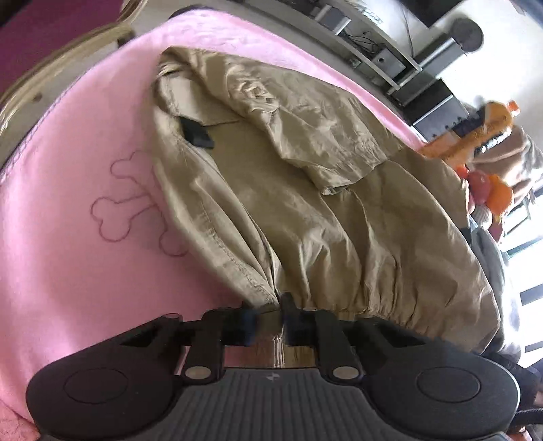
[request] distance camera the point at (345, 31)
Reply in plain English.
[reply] I'd say 141.3 cm.
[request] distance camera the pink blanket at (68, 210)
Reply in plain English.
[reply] I'd say 11.1 cm.
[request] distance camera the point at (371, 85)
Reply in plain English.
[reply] I'd say 178.8 cm.
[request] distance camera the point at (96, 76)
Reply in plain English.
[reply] I'd say 14.4 cm.
